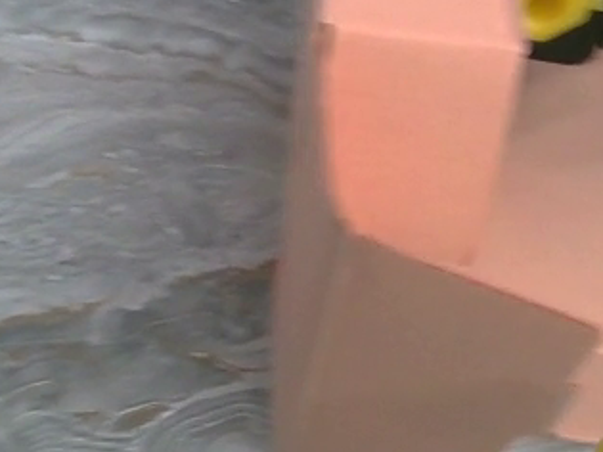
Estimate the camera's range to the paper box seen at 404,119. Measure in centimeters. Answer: 14.7
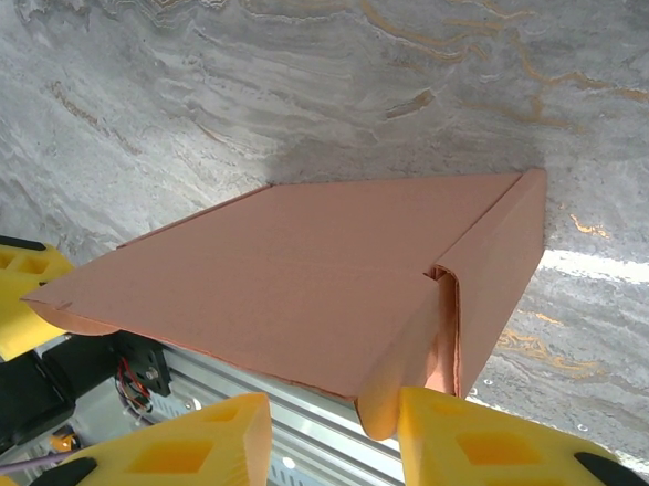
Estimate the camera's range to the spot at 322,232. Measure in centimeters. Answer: 15.6
